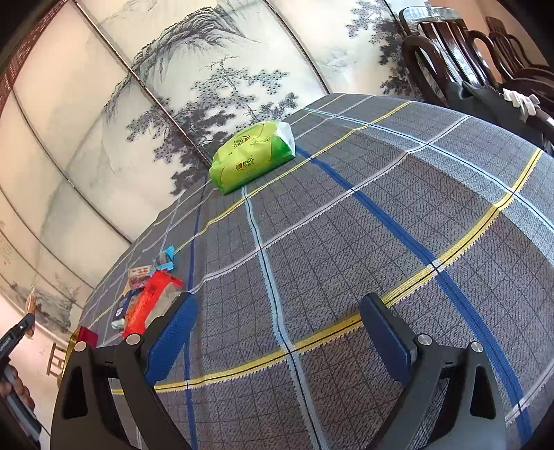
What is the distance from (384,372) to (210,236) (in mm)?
252

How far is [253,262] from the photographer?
0.200 m

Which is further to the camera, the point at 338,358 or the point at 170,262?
the point at 170,262

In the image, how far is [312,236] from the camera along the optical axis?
18.0cm

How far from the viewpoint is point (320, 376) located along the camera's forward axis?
10.1 centimetres

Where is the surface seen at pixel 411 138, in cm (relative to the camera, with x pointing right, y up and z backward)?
(15.1, 10.8, -18.8)

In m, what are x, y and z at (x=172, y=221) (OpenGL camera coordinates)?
(-0.238, 0.029, -0.442)

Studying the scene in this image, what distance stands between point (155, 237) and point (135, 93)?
0.479m

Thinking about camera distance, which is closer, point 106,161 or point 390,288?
point 390,288

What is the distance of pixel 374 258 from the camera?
133 mm

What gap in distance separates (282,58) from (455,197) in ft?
2.315

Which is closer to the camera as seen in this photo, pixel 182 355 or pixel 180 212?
pixel 182 355

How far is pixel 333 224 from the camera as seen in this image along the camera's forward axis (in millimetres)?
176

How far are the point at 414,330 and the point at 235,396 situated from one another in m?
0.124

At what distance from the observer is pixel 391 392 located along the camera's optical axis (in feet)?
0.244

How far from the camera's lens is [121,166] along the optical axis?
578mm

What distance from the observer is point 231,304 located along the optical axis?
0.592ft
